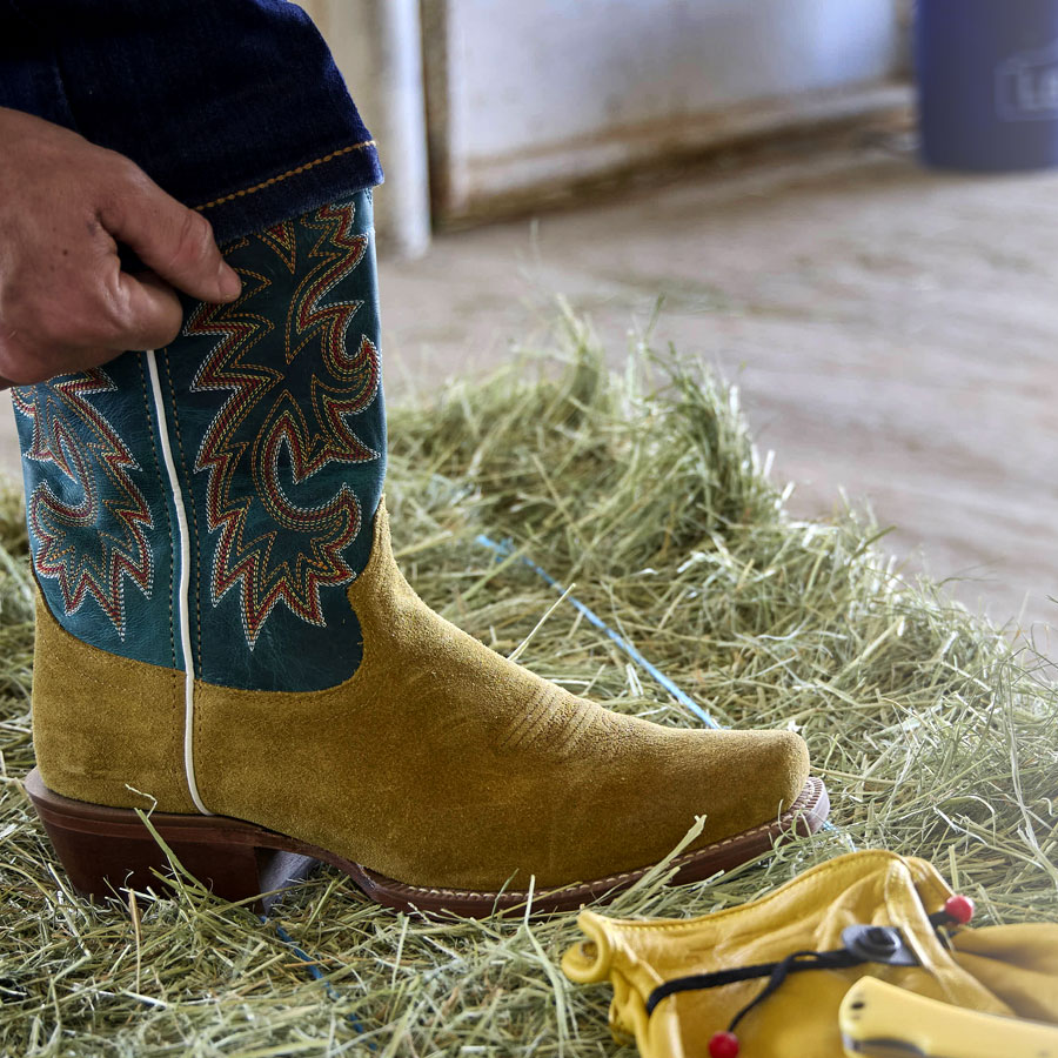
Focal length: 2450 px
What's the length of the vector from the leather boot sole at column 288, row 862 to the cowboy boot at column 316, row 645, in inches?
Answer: 4.6 in.
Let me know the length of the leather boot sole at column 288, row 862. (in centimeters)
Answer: 30.4 cm.
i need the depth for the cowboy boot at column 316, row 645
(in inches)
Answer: 37.4 in.
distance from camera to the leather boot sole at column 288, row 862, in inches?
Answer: 40.0 in.
